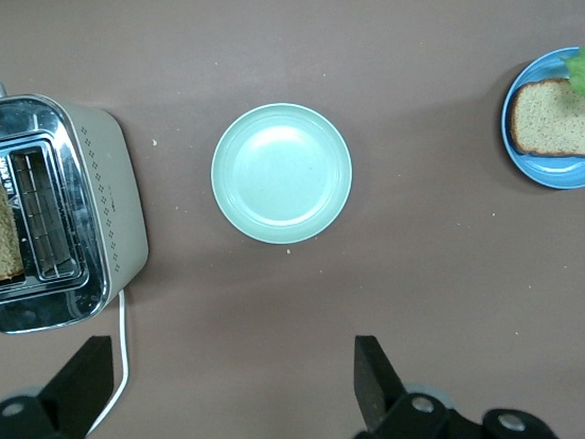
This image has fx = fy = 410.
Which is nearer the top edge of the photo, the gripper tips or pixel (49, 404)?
the gripper tips

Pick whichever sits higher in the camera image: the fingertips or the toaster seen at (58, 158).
the toaster seen at (58, 158)

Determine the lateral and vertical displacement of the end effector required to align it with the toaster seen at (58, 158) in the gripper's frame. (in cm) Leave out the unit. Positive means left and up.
(+19.7, +7.1)

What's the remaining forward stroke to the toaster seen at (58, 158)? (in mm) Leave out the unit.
261

